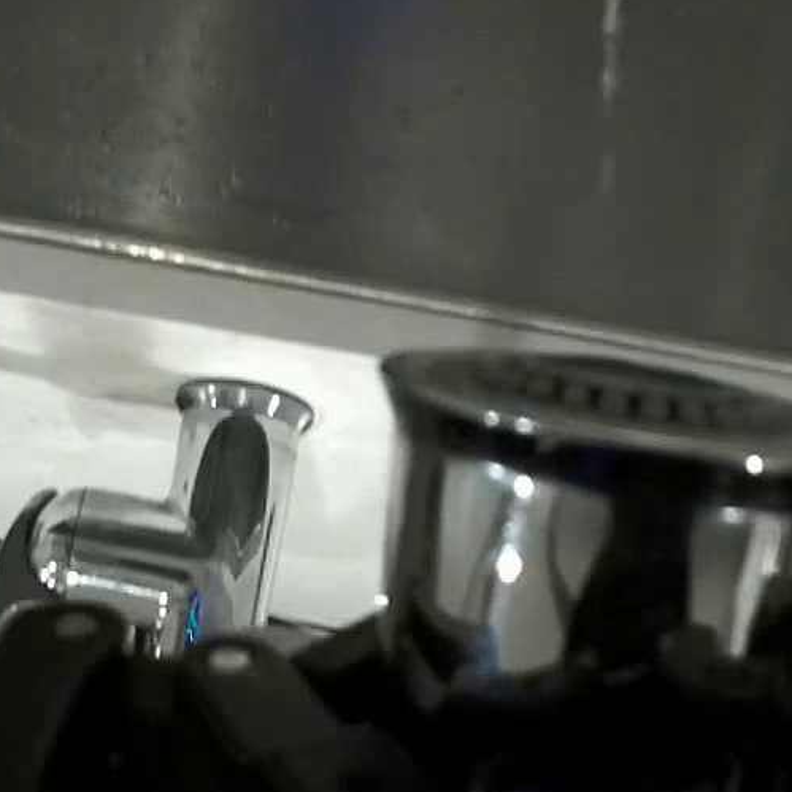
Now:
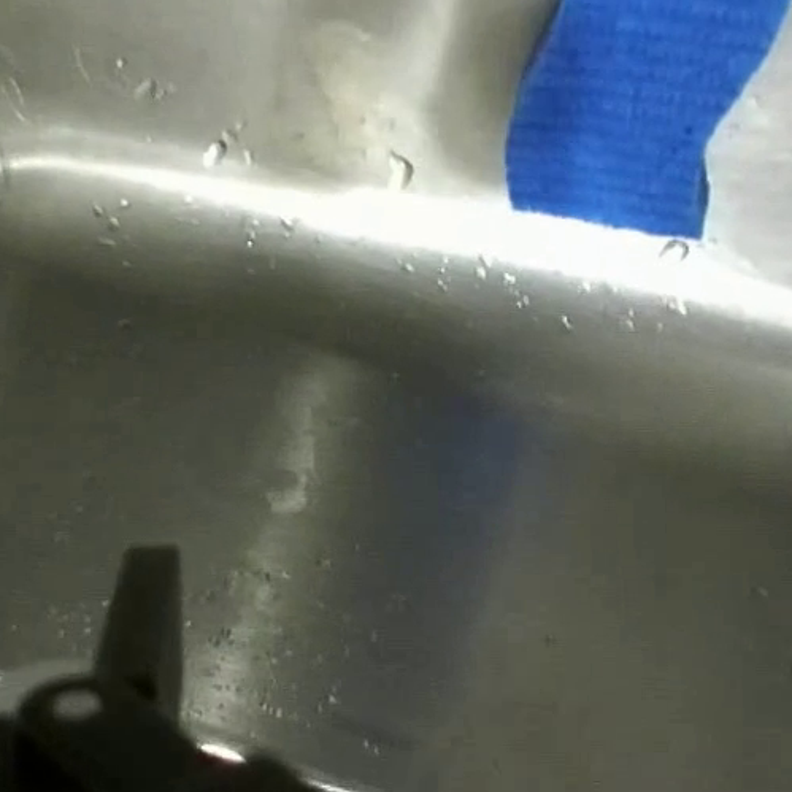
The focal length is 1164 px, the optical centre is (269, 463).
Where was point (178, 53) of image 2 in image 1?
out of view
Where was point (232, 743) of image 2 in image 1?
[135, 239]
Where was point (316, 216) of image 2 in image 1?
out of view
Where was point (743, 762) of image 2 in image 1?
[660, 194]
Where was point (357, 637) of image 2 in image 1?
[253, 113]
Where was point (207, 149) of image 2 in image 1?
out of view
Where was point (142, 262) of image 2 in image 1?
out of view
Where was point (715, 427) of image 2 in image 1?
out of view
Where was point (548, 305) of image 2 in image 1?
out of view
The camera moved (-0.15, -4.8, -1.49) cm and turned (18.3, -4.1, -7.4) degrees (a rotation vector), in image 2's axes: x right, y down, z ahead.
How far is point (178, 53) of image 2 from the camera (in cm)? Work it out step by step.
Same point in image 1: out of view, so can't triangulate
Depth ≈ 42.3 cm
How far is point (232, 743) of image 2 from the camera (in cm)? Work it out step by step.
Same point in image 1: (135, 239)
Lens distortion: small
Without the rotation = (135, 239) rotated by (-18.3, 4.1, 7.4) degrees = (226, 604)
Shift in y = 604 - 743 = -139 px
Pixels from centre = 604 - 463 = 141 px
Depth = (focal length · move down - pixels from centre · move ahead) / shift = (1164 · (-4.8) - 141 · (-1.49)) / (-139) = (-5587.2 - (-210.09)) / (-139) = -5377.11 / (-139) = 38.7 cm
